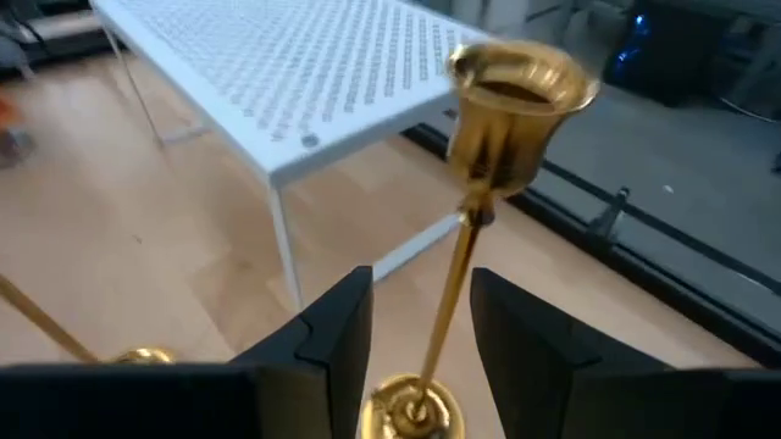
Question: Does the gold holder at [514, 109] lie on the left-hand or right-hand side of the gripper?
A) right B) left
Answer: A)

